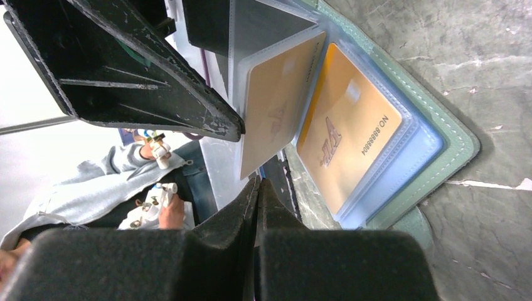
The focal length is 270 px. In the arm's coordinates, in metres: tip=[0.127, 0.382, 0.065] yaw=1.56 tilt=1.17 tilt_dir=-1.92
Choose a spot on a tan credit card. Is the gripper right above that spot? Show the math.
Tan credit card: pixel (353, 119)
Where the gripper would land: (328, 164)
Gap right in the picture ≈ 0.014 m
Gap up in the picture ≈ 0.035 m
Picture right, in the arm's axes = (cos(yaw), sin(yaw)) = (cos(1.56), sin(1.56)) = (0.011, 1.000)
Picture up, in the arm's axes = (-sin(yaw), cos(yaw)) = (-1.000, 0.011)
Move = gap right · picture right + gap up · picture up = 0.014 · (0.011, 1.000) + 0.035 · (-1.000, 0.011) = (-0.035, 0.014) m
New position = tip + move = (0.127, 0.382) + (-0.035, 0.014) = (0.092, 0.396) m
Length of the move = √((-0.035)² + 0.014²) = 0.038 m
Lined up (within 0.02 m)? 0.038 ≥ 0.02, so no
